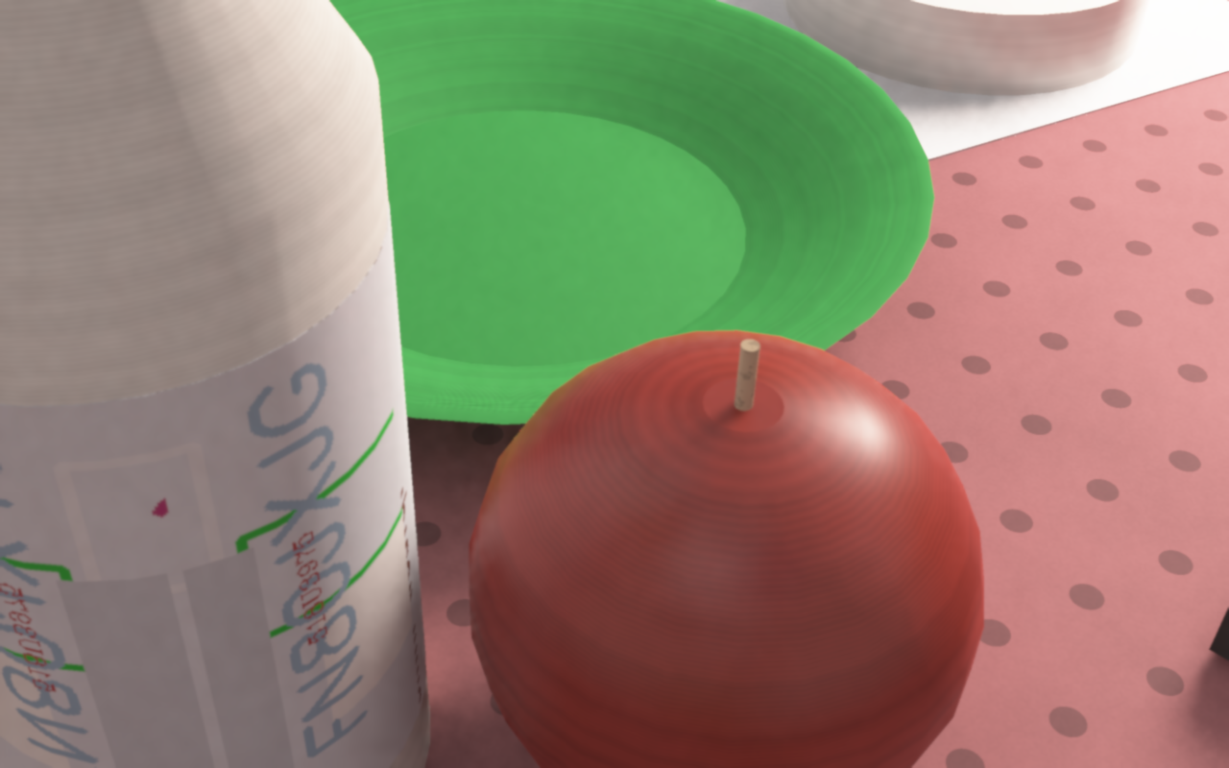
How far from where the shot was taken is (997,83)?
400 millimetres

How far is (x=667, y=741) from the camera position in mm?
186

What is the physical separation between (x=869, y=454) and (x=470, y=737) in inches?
3.40

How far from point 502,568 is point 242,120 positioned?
0.08 metres

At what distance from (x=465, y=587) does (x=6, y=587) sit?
0.11 metres

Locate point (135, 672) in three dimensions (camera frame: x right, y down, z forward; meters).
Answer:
(-0.057, 0.034, 0.174)

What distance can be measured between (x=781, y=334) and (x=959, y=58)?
14.5 cm

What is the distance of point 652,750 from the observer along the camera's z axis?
187 mm

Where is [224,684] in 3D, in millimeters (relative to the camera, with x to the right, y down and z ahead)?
(-48, 37, 180)

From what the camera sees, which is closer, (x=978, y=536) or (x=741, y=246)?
(x=978, y=536)

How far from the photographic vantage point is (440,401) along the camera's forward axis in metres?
0.27

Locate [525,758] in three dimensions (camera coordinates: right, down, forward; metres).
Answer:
(-0.014, 0.060, 0.235)

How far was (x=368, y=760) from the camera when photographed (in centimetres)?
20.9

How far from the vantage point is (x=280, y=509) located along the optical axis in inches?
6.61

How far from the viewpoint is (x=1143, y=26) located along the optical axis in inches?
16.72

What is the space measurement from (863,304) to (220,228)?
0.561 feet

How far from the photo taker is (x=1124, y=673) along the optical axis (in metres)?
0.25

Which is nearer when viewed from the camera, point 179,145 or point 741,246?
point 179,145

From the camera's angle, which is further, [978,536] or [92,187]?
[978,536]

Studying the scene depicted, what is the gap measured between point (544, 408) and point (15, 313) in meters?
0.09

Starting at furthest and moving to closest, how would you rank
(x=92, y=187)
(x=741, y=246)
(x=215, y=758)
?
(x=741, y=246) > (x=215, y=758) > (x=92, y=187)

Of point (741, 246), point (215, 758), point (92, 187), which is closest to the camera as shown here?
point (92, 187)

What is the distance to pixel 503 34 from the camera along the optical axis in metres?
0.39
